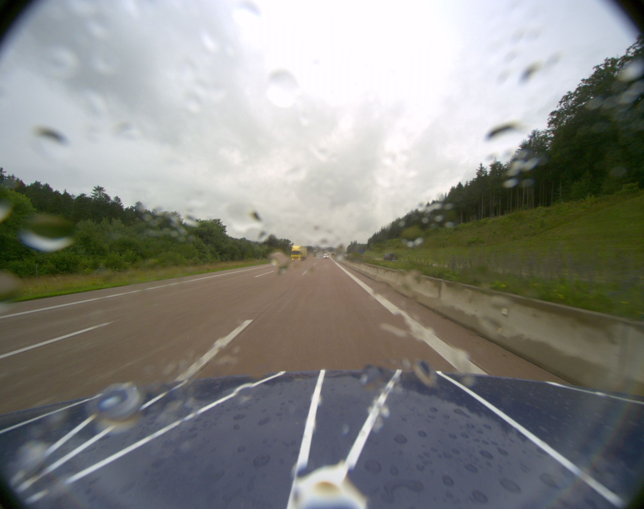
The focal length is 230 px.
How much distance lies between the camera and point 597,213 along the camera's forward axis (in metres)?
33.8

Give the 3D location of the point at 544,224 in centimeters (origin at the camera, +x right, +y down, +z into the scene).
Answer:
(3785, -560, 3873)

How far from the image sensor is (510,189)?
3142 inches

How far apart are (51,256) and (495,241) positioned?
6479cm

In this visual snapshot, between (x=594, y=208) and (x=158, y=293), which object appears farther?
(x=594, y=208)

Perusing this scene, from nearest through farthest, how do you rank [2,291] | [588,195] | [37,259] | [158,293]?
[158,293], [2,291], [37,259], [588,195]

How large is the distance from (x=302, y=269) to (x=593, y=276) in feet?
74.6

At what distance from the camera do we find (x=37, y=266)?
66.0ft

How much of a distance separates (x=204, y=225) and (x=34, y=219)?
3478 centimetres

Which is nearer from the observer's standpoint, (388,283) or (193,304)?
(193,304)

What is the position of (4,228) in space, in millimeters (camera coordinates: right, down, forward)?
(-32397, -2929, 22952)

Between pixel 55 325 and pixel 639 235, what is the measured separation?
4366cm

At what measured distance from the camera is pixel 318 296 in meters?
9.05

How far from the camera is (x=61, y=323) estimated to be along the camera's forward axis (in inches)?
244

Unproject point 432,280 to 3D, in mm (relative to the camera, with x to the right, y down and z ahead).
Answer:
(3253, 684, 6705)

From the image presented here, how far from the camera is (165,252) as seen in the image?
1440 inches

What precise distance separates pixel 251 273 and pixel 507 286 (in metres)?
20.7

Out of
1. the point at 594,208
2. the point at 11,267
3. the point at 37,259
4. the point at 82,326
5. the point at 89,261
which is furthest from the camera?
the point at 594,208

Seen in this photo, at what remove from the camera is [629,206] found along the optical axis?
30.9 metres

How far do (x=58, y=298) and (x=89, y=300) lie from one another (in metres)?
2.09

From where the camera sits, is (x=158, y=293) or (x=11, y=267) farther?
(x=11, y=267)

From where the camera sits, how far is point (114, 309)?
25.6ft

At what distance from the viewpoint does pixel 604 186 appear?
136ft
